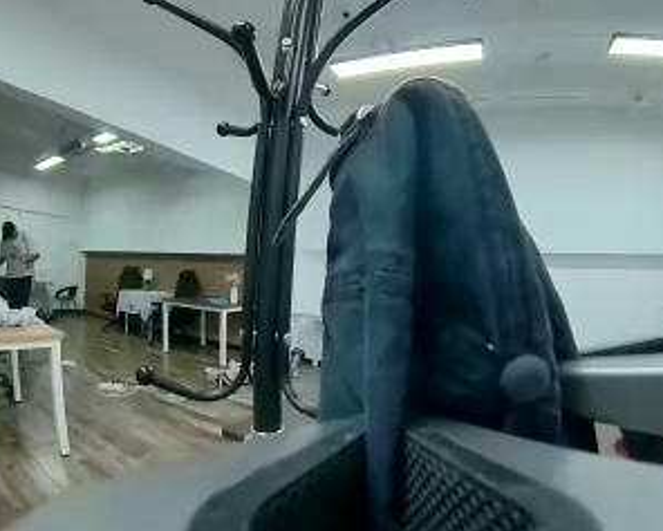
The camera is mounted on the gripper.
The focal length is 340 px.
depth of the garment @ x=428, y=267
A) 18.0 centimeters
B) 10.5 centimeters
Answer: B
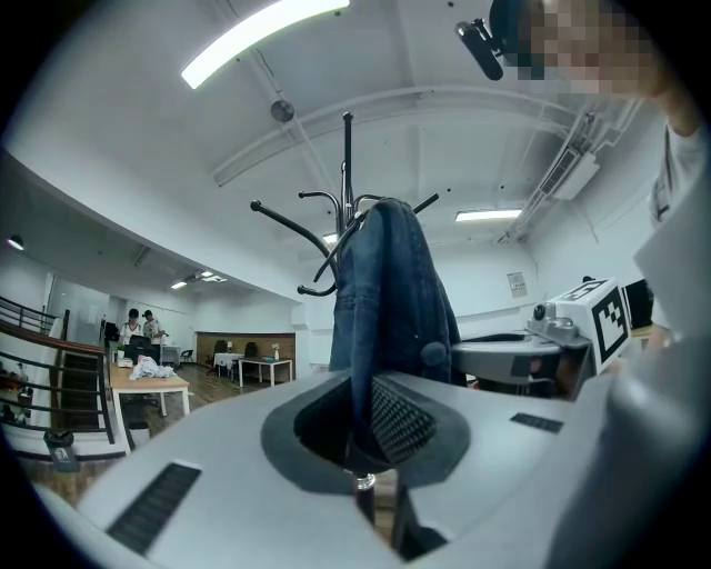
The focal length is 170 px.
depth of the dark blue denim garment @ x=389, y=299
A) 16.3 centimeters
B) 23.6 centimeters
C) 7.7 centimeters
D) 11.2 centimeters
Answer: D
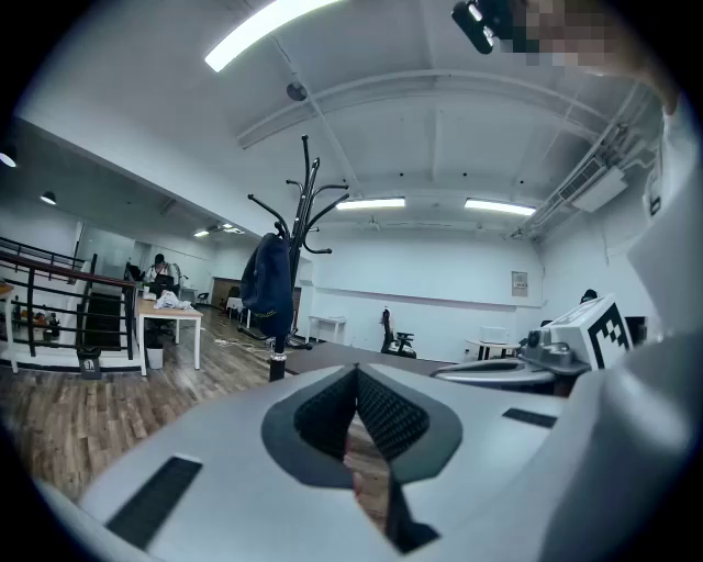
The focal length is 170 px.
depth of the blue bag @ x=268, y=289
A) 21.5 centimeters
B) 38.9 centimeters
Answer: B
